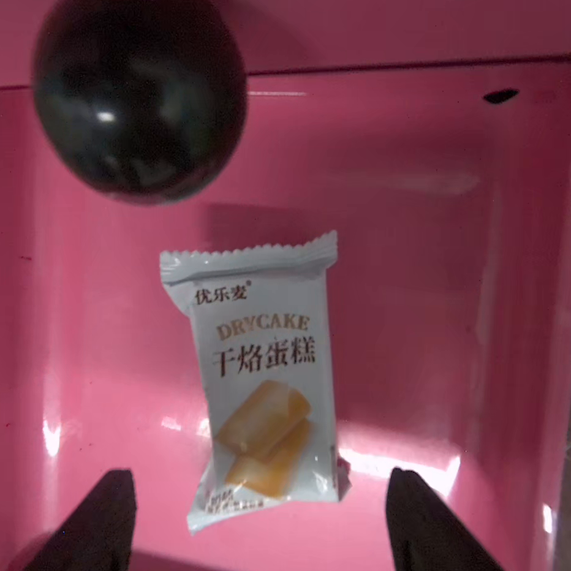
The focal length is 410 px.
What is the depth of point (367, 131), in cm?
13.7
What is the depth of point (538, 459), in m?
0.108
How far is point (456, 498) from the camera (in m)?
0.136
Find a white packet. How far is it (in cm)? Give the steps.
Pixel: (250, 295)
Endpoints: (248, 248), (275, 505)
Apparent span = sqrt((275 - 248)^2 + (505 - 248)^2) = 258 px
Real span ≈ 7.3 cm
Distance from the camera = focal length * real span / apparent span = 410 * 7.3 / 258 = 11.6 cm
